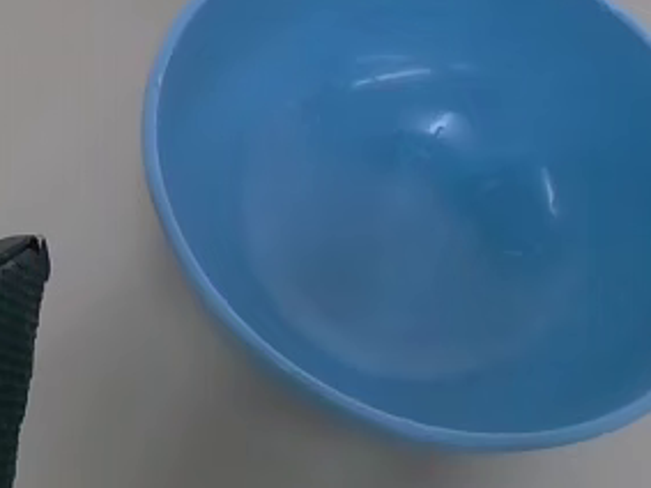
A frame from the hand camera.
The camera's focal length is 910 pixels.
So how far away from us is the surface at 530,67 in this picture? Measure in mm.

237mm

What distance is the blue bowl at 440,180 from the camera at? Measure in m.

0.243m

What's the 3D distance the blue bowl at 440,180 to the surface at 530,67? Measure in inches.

1.5in

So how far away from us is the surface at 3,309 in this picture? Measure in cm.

8.9cm

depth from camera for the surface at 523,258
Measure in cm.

23.3cm

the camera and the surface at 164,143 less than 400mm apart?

Yes

